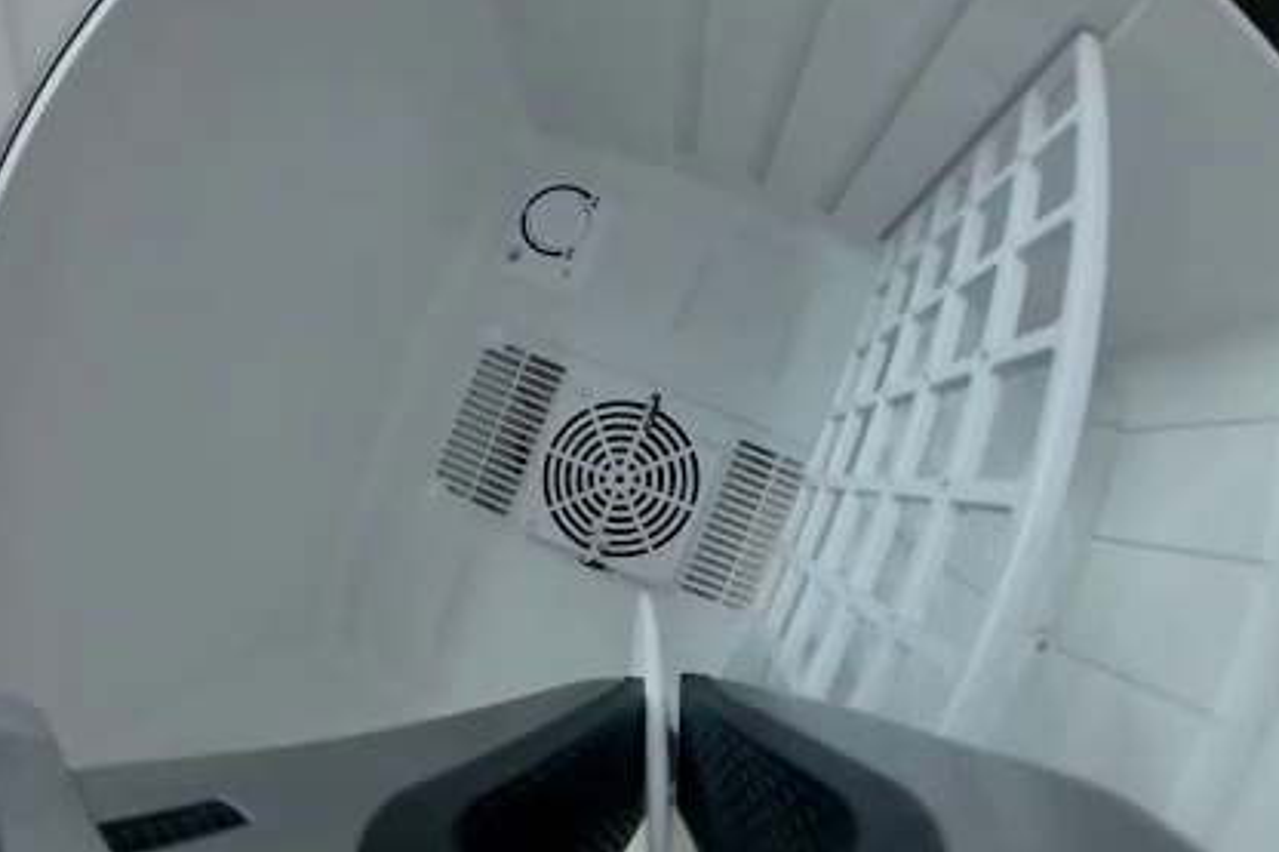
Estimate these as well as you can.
Query: How wide should I open the fingers to get around the round fan grille?
Options: 17.3 cm | 3.7 cm | 8.0 cm
Result: 8.0 cm
Query: Range to the round fan grille?
Options: 40.1 cm | 23.4 cm
Result: 23.4 cm
